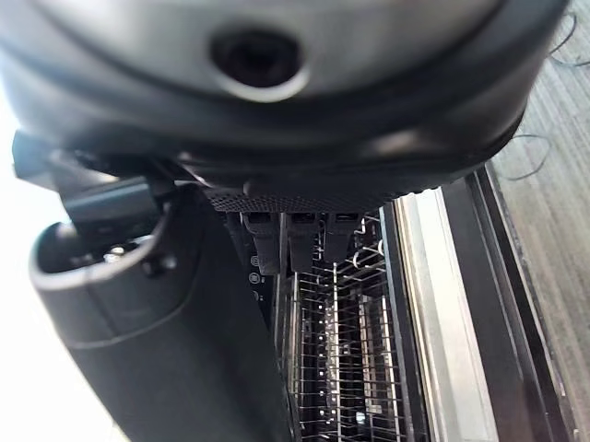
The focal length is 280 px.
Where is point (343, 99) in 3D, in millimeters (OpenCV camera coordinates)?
(8, -22, 47)

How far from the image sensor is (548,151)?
71.2 centimetres

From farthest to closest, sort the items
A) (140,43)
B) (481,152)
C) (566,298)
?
(566,298) > (481,152) > (140,43)

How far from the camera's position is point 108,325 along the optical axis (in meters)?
0.05

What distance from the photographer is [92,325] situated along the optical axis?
4.6 centimetres

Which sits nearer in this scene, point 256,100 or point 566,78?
point 256,100

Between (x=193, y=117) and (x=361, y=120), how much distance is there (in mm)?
29

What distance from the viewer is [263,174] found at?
2.37 inches

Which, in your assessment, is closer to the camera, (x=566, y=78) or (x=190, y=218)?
(x=190, y=218)

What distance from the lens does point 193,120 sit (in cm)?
4.7

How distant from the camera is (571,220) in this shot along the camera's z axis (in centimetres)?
64.3

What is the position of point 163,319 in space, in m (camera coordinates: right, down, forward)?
(-0.023, 0.016, 0.049)

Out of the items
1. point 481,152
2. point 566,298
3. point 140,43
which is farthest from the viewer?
point 566,298

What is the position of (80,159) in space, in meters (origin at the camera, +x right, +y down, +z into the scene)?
(-0.039, -0.013, 0.050)

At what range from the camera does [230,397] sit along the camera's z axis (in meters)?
0.06

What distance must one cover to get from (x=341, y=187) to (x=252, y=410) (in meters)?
0.06

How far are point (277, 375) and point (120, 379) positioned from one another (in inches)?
1.71

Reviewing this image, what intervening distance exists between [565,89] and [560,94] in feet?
0.04

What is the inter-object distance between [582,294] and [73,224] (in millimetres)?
879

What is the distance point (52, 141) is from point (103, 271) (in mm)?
26

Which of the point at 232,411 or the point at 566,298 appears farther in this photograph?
the point at 566,298

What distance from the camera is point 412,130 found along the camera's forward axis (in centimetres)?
5.3

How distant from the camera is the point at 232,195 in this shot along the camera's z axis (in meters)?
0.08
